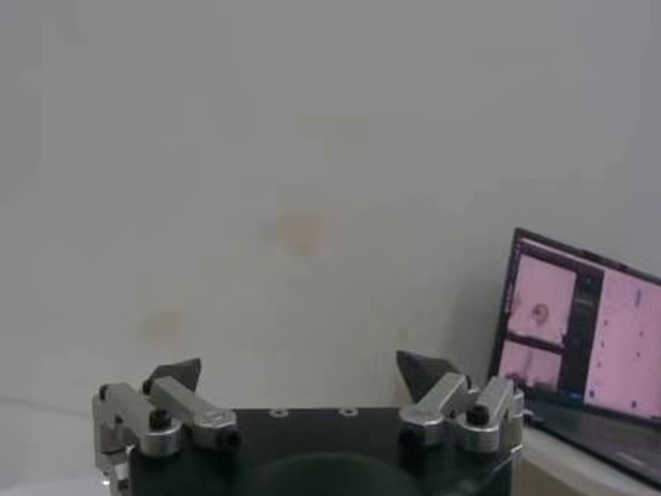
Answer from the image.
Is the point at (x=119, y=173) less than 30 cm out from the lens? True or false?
False.
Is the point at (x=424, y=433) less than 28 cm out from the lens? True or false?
True.
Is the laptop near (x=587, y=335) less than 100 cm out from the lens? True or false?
True.
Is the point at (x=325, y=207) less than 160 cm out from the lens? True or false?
True.
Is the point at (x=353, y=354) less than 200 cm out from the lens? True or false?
True.
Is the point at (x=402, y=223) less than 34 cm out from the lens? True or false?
False.
